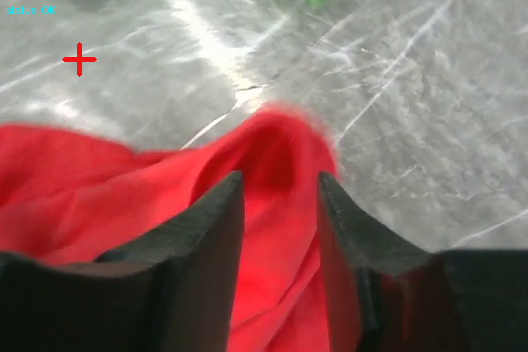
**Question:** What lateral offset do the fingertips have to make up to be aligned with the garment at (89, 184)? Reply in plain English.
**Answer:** The left-right offset of the garment at (89, 184) with respect to the end effector is 6.4 in to the left.

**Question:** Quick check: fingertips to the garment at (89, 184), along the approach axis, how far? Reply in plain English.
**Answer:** For the fingertips to be even with the garment at (89, 184), the arm must advance 3.8 in.

